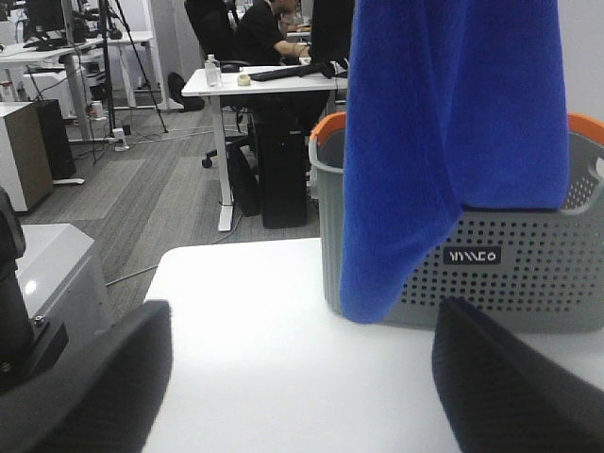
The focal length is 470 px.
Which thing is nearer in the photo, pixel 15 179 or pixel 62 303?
pixel 62 303

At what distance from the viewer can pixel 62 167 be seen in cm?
294.7

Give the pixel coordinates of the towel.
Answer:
(443,142)

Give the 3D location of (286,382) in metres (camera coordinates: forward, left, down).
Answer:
(0.494, 0.016, 0.180)

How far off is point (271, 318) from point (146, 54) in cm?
451.8

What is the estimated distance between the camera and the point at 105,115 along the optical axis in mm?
4117

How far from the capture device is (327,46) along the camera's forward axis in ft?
7.011

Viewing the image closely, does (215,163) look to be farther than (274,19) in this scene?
Yes

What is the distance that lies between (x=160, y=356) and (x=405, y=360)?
45.3 cm

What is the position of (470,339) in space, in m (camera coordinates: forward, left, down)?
(0.099, -0.035, 0.027)

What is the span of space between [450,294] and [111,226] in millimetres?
2198

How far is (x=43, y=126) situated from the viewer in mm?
2746

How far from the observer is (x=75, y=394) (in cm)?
7.5

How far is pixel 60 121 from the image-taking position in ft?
9.486

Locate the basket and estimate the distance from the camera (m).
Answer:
(528,270), 0.518 m

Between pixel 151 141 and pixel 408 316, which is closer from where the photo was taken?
pixel 408 316

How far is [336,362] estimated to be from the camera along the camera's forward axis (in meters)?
0.517

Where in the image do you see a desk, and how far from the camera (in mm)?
[256,84], 2178 mm

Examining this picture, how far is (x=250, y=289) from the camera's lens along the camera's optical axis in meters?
0.653

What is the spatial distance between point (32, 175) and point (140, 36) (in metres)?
2.234
